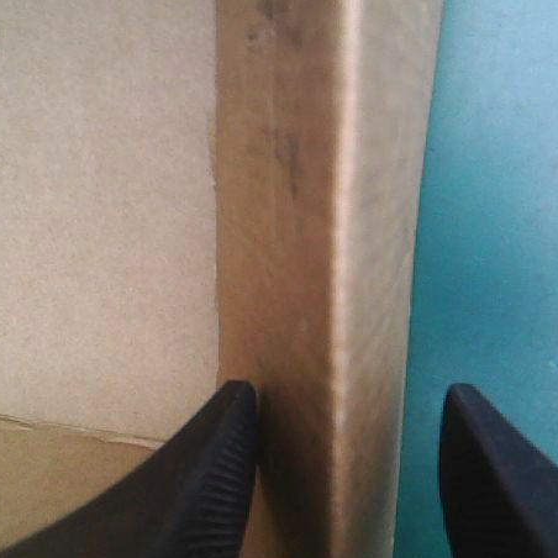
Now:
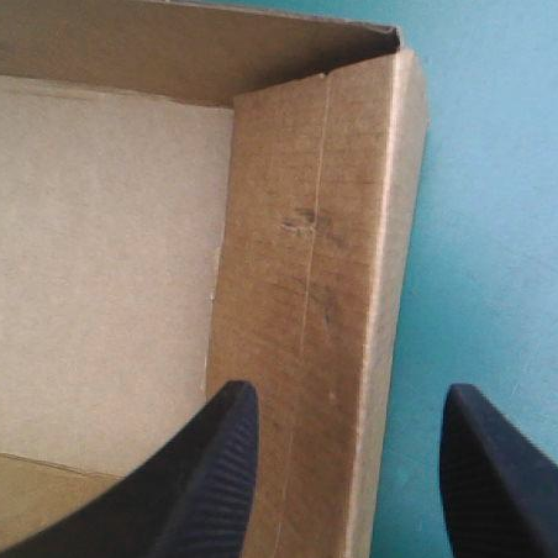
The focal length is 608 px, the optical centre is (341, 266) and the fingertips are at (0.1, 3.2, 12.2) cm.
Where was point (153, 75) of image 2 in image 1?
out of view
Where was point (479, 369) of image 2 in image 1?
[540, 251]
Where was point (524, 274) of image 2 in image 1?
out of view
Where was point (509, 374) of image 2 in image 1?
out of view
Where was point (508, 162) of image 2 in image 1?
out of view
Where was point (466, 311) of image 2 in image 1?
[516, 168]
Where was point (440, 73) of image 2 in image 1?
out of view
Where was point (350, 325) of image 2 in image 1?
[314, 198]
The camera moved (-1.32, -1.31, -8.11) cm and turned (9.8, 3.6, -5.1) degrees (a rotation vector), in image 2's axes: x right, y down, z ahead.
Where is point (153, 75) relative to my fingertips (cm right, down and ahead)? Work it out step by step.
Match in image 1: out of view, so can't triangulate
Estimated depth: about 24.8 cm
Right of the camera = (x - centre x) * depth / focal length = (153 - 341) * 24.8 / 608 = -7.7 cm
Down from the camera = (y - centre y) * depth / focal length = (75 - 266) * 24.8 / 608 = -7.8 cm
Offset = (right, down, depth) - fingertips = (-7.7, -7.8, 24.8) - (0.1, 3.2, 12.2) = (-7.8, -11.0, 12.6) cm
If I closed now, would that point be between the fingertips? no
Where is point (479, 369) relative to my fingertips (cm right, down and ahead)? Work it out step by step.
Match in image 1: (540, 251)
Lens distortion: small
Without the rotation = (540, 251) rotated by (-9.8, -3.6, 5.1) degrees = (497, 371)
Disparity in x = 497 - 479 = 18 px
Pixels from centre = 497 - 341 = 156 px
Depth = (focal length * move right - pixels from centre * move ahead) / disparity = (608 * (-1.32) - 156 * (-8.11)) / 18 = (-802.56 - (-1265.16)) / 18 = 462.6 / 18 = 25.7 cm
Right of the camera = (x - centre x) * depth / focal length = (479 - 341) * 25.7 / 608 = 5.8 cm
Down from the camera = (y - centre y) * depth / focal length = (369 - 266) * 25.7 / 608 = 4.4 cm
Offset = (right, down, depth) - fingertips = (5.8, 4.4, 25.7) - (0.1, 3.2, 12.2) = (5.7, 1.2, 13.5) cm
If I closed now, would that point be between the fingertips? no
